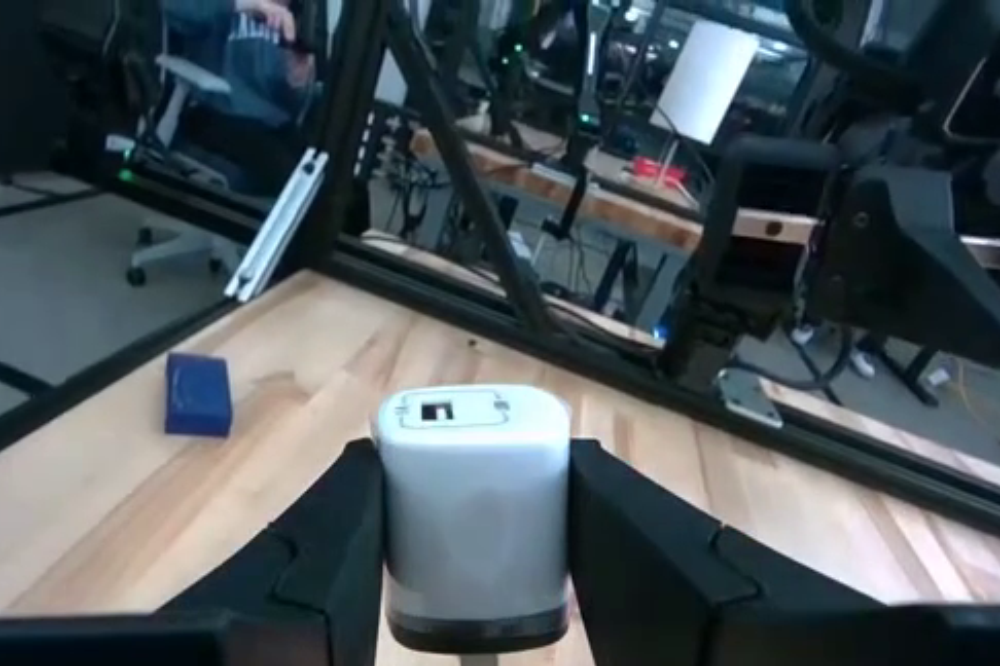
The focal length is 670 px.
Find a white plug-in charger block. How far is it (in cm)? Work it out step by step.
Position in the image: (470, 504)
Opposite edges: (472, 385), (472, 652)
Span in the image = 652 − 385 = 267 px
True span ≈ 4.2 cm
Depth = focal length × true span ÷ span in the image = 670 × 4.2 ÷ 267 = 10.5 cm
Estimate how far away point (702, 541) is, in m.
0.071
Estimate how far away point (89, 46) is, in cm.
62.2
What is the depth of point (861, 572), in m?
0.450
